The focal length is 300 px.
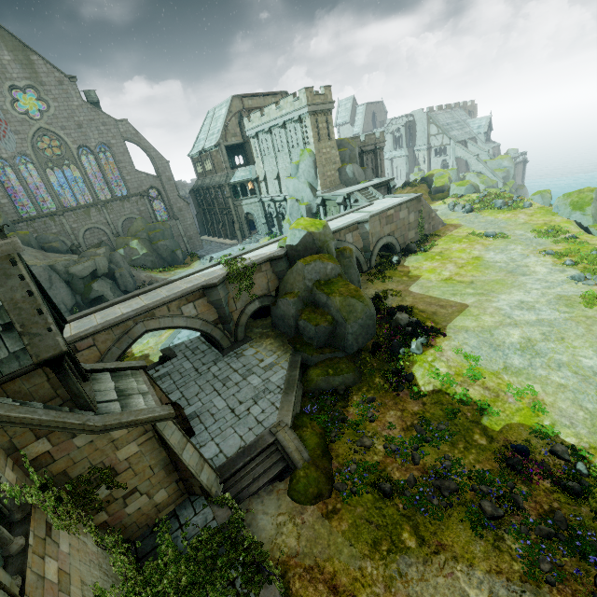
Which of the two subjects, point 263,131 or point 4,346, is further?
point 263,131

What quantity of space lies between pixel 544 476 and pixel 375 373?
7725 mm

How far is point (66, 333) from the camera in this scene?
16219 mm

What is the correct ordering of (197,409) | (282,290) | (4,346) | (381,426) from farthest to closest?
(282,290) → (197,409) → (381,426) → (4,346)

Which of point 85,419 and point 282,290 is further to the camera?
point 282,290

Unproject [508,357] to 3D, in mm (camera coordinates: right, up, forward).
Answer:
(10598, -2984, 15039)

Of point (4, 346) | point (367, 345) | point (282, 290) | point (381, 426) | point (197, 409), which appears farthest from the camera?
point (282, 290)

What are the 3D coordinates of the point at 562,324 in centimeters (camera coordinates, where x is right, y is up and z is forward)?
(1408, -137, 1589)

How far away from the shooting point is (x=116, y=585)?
28.3ft

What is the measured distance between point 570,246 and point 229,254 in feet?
88.7

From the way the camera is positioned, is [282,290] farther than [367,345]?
Yes

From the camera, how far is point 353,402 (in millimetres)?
15602

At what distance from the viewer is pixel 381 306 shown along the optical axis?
68.7 ft

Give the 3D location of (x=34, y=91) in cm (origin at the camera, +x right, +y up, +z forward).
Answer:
(-3461, 2704, 3906)

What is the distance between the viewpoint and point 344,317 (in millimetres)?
17141

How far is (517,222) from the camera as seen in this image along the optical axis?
31.3 metres

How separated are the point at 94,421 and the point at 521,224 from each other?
37.9 metres

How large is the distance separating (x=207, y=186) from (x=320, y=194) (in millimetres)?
25045

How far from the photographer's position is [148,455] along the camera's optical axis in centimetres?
1009

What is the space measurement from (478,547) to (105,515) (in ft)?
39.0

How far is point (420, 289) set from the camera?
2244cm

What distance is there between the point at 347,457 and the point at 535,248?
23944mm

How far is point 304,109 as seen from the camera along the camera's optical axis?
32.8 m
